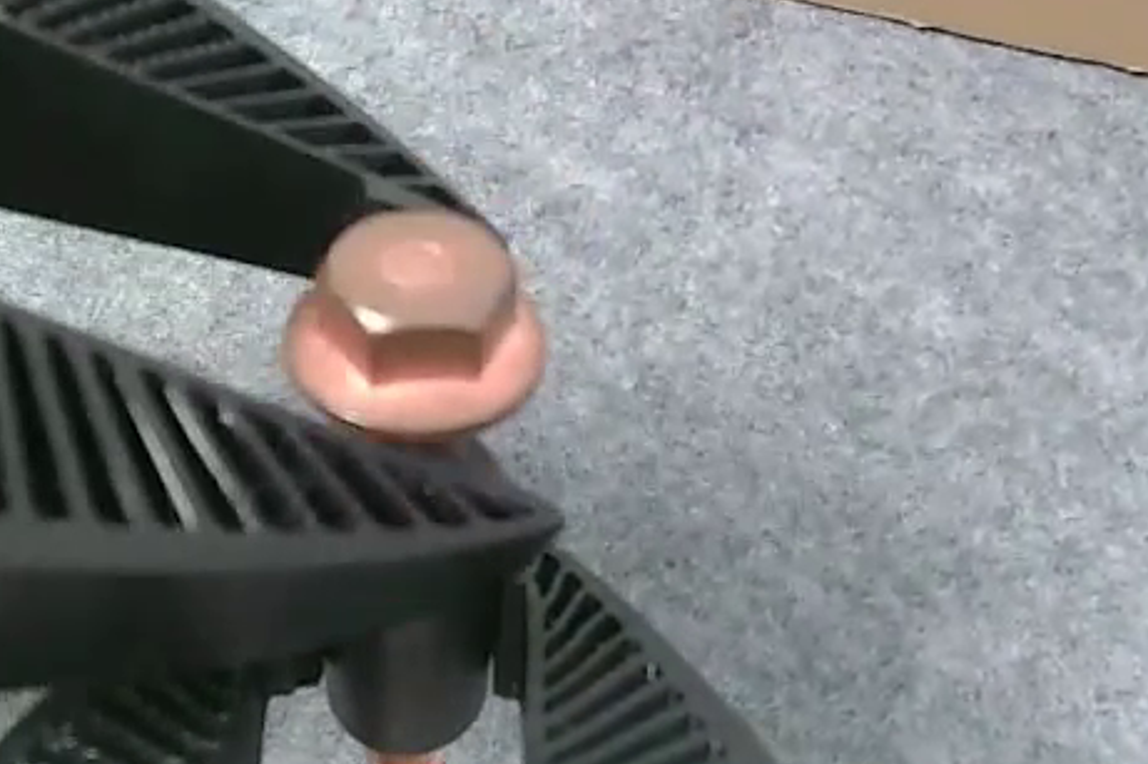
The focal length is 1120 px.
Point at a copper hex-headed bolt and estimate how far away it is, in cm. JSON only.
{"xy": [414, 339], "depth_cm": 8.2}
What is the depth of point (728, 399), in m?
0.24
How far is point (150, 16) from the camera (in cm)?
10.1
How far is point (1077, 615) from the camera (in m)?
0.22
